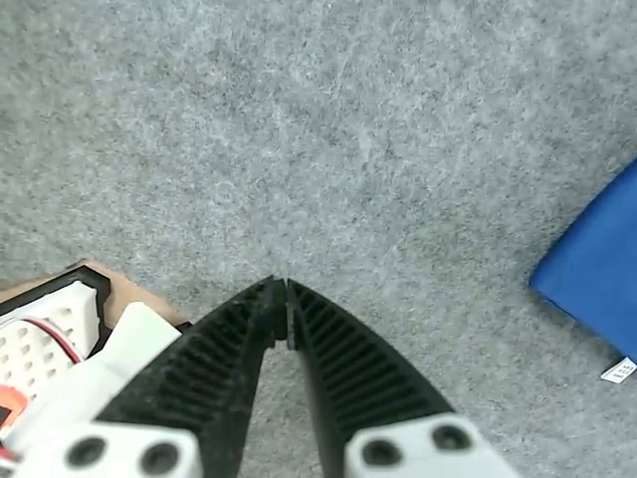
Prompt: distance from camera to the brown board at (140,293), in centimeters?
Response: 21.4 centimeters

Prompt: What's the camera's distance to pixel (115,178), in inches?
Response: 7.6 inches

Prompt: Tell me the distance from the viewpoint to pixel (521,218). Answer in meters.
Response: 0.214 meters

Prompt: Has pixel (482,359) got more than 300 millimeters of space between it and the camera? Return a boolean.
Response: false

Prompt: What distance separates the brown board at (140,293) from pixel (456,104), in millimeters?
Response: 166 millimeters

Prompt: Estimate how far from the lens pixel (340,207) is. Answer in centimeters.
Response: 20.6 centimeters

